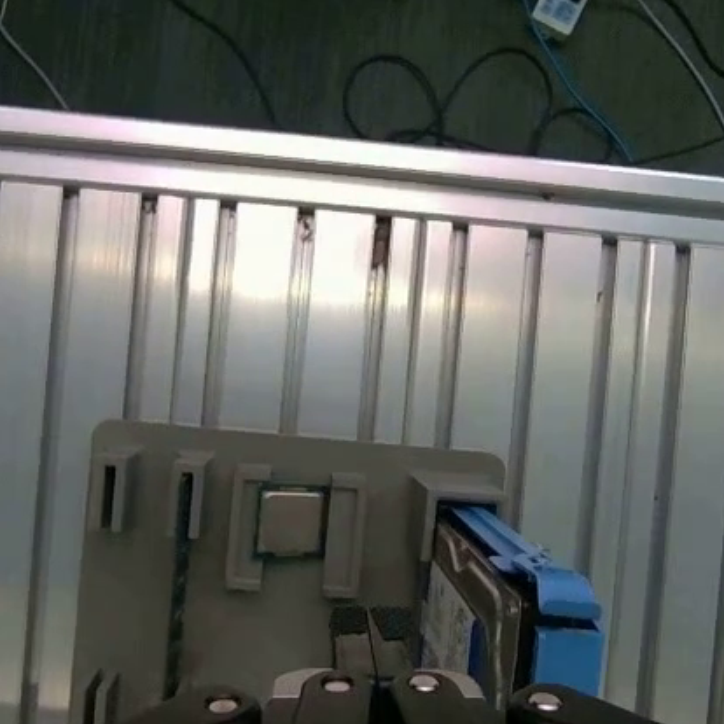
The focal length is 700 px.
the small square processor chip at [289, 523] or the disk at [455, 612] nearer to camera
the disk
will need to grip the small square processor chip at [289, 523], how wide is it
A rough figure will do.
3cm
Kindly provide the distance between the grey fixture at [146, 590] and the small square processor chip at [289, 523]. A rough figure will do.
8cm
